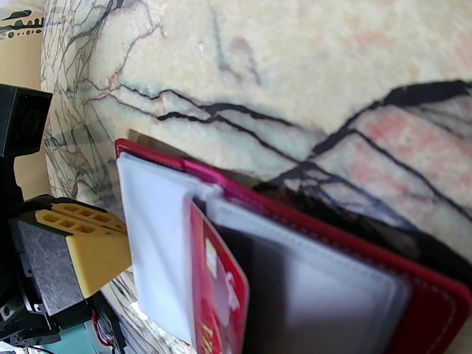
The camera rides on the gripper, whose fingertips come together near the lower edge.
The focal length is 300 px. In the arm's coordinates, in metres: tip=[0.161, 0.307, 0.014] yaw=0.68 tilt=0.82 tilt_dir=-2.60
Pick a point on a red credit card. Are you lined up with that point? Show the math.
Red credit card: pixel (216, 272)
Where the gripper would land, going straight down: (250, 342)
Error right in the image ≈ -0.012 m
Error up in the image ≈ 0.025 m
Image right, in the arm's axes = (cos(yaw), sin(yaw)) = (cos(0.68), sin(0.68)) = (0.778, 0.629)
Image up, in the arm's axes = (-sin(yaw), cos(yaw)) = (-0.629, 0.778)
Move = error right * image right + error up * image up = -0.012 * (0.778, 0.629) + 0.025 * (-0.629, 0.778) = (-0.025, 0.012) m
Goal = tip + move = (0.161, 0.307) + (-0.025, 0.012) = (0.136, 0.319) m
Length of the move = sqrt((-0.025)^2 + 0.012^2) = 0.028 m
Lined up (within 0.02 m)? 0.028 >= 0.02, so no
